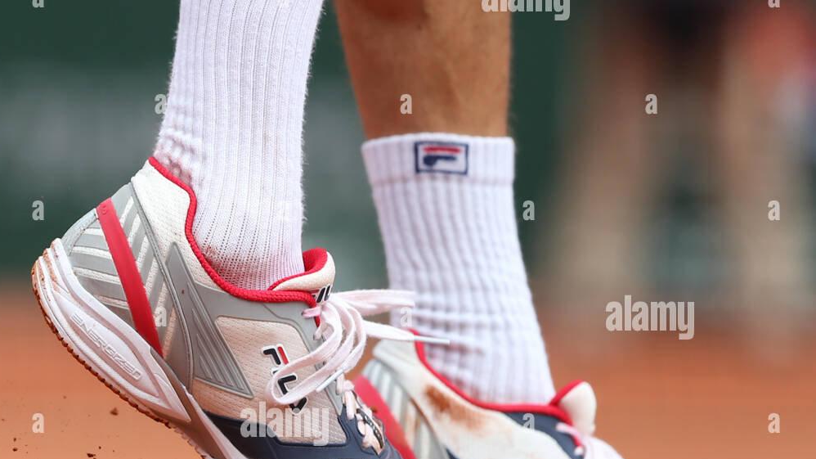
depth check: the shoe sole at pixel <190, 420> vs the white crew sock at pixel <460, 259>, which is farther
The white crew sock
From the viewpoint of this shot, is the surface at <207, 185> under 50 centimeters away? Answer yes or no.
No
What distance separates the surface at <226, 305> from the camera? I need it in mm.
Roughly 1091 millimeters
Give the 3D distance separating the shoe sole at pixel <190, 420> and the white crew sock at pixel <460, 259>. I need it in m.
Roughly 0.262 meters
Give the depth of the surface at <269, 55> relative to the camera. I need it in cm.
Roughly 108.8 centimeters
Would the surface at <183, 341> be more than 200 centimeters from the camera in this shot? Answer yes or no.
No
